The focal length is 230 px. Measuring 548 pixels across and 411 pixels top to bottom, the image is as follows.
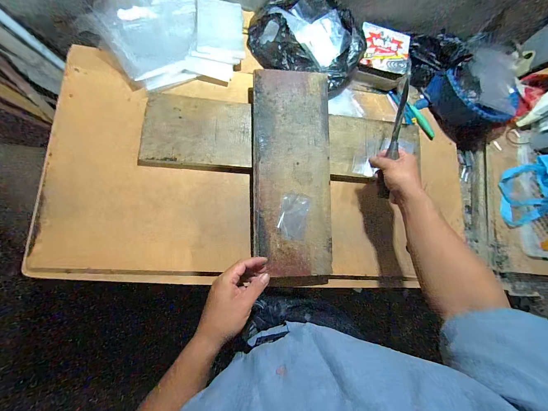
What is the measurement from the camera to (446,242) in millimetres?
383

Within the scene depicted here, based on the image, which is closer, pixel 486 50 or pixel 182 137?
pixel 182 137

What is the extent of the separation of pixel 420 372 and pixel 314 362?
112 millimetres

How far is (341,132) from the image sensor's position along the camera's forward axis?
61.0 cm

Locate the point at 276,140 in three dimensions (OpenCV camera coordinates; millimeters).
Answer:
(6, -151, 547)

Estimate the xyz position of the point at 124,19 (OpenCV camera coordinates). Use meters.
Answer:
(-0.362, -0.451, 0.569)

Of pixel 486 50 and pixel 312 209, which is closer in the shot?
pixel 312 209

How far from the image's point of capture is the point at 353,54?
23.05 inches

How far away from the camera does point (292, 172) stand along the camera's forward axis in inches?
21.45

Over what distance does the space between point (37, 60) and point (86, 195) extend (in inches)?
29.04

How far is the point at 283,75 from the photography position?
0.563 m

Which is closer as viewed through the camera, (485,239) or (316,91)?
(316,91)

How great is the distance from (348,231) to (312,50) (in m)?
0.469

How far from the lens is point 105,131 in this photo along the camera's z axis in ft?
1.760

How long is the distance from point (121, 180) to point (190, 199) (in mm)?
152

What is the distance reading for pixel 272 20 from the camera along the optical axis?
0.589m

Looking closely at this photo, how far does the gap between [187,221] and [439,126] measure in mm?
752

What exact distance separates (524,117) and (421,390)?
0.813 meters

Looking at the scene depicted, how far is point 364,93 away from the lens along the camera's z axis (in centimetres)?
66.9

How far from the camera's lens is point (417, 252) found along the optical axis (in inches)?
16.16

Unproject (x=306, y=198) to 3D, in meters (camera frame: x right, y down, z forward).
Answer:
(0.076, -0.017, 0.546)
